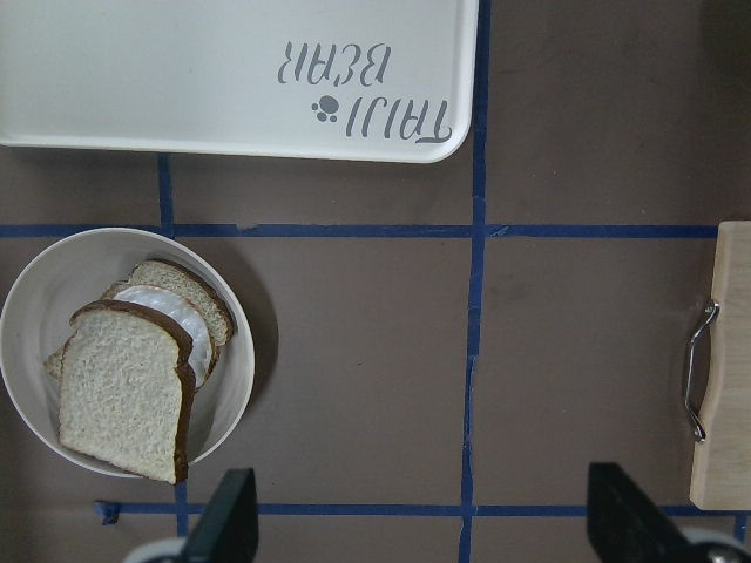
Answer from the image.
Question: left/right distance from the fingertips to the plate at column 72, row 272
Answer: 251 millimeters left, roughly.

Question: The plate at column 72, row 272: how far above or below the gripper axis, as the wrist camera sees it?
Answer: 35 millimeters up in the wrist view.

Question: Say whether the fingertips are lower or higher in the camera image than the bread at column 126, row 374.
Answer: In the camera image, the fingertips appear lower than the bread at column 126, row 374.

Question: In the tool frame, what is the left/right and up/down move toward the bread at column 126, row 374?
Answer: It's 198 millimeters left and 37 millimeters down.

